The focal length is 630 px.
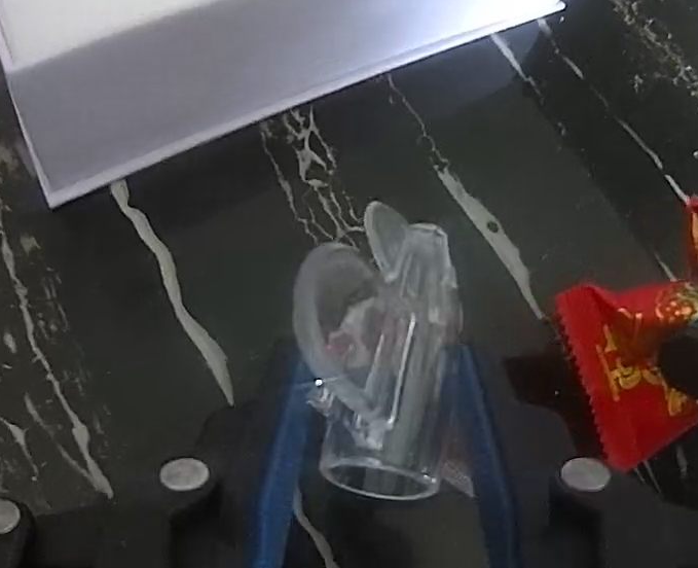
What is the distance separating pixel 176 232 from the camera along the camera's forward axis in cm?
18.2

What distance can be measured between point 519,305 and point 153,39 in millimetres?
132

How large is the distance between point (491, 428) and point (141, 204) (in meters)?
0.131

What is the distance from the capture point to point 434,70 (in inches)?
8.78

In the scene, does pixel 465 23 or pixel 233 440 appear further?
pixel 465 23

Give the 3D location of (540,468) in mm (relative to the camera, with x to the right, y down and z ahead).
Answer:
(26, 27, 84)

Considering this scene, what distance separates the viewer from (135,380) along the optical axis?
0.540 feet

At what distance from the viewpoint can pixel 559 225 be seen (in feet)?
0.679

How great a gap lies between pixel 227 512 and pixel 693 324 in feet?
0.390

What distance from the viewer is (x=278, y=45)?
0.173 m

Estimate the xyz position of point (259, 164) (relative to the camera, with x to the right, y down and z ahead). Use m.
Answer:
(-0.028, -0.037, 0.196)

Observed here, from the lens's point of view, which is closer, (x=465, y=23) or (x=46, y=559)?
(x=46, y=559)

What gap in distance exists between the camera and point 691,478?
181mm

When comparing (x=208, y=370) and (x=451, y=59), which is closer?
(x=208, y=370)

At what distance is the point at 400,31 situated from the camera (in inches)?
7.90

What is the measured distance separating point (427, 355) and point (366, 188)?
93 millimetres

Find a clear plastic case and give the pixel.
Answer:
(382, 346)

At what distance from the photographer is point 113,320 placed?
169 mm
